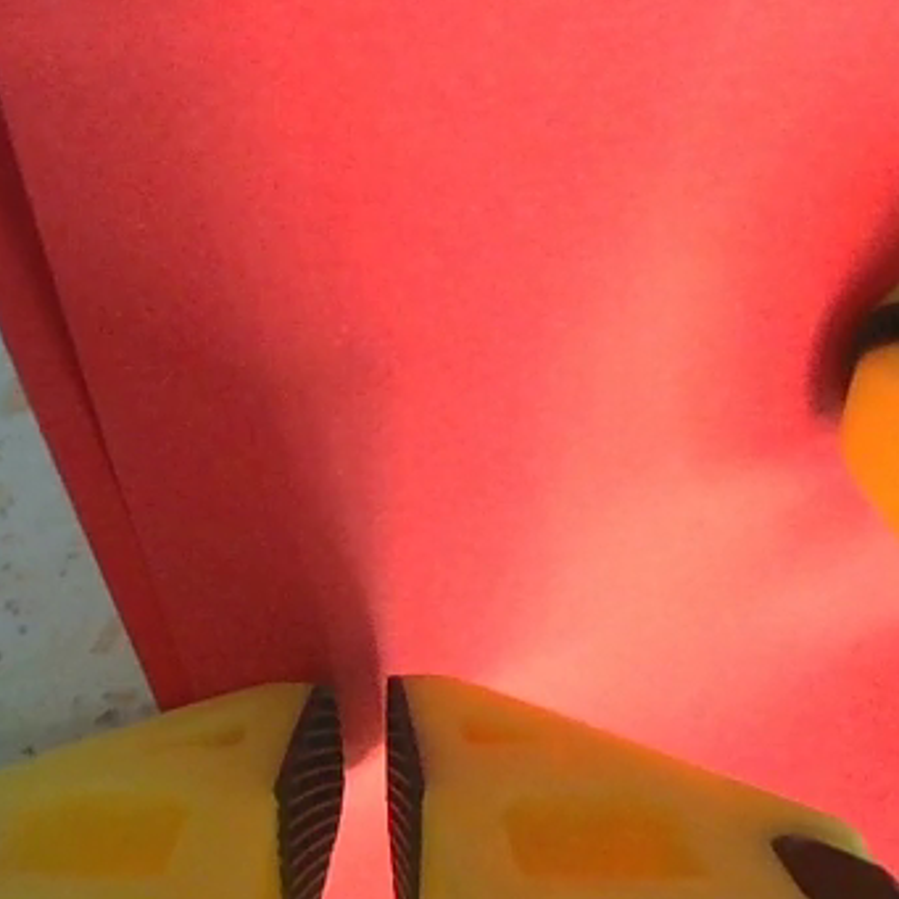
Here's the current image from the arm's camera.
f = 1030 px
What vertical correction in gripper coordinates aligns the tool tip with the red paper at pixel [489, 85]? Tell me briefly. You'd move 5.4 centimeters up.
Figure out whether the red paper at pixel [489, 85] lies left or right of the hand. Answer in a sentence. With the gripper as reference, the red paper at pixel [489, 85] sits to the right.
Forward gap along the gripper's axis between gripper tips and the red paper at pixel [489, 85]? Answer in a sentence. The along-axis distance from the fingertips to the red paper at pixel [489, 85] works out to 1.4 centimeters.
